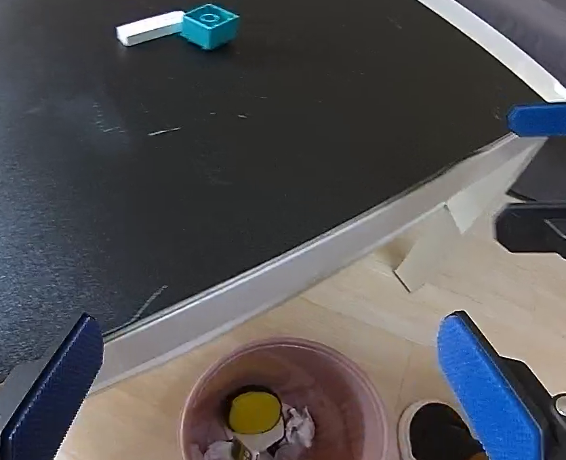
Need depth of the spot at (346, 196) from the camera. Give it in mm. 232 millimetres.
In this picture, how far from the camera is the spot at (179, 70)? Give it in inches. 10.7 inches.
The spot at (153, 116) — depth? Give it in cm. 24.2 centimetres.
